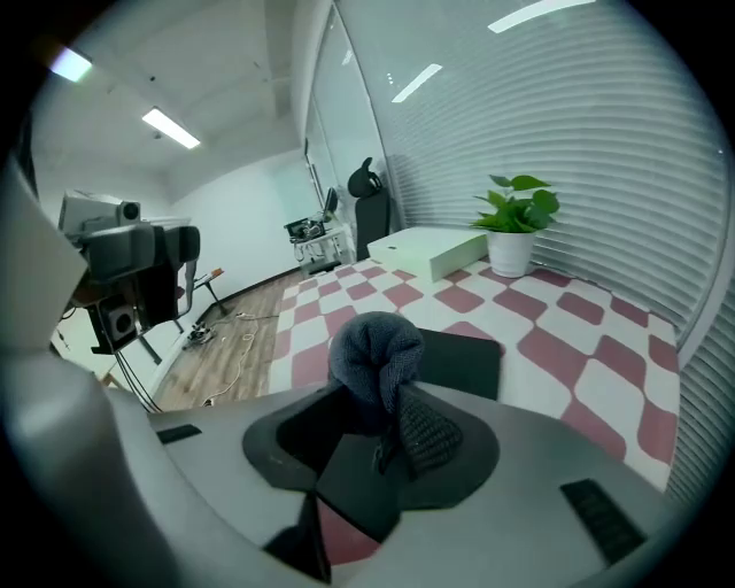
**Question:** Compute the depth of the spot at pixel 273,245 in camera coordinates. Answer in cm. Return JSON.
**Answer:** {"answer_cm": 336.7}

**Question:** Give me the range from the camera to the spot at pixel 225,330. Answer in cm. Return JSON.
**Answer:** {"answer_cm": 216.2}

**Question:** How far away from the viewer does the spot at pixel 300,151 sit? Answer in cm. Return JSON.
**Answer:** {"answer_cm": 282.7}

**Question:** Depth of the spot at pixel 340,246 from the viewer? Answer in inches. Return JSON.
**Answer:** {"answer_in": 92.1}

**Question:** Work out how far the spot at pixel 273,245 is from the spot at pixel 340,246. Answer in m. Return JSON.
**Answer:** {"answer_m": 1.987}

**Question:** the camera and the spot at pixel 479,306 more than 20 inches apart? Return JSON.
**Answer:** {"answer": false}

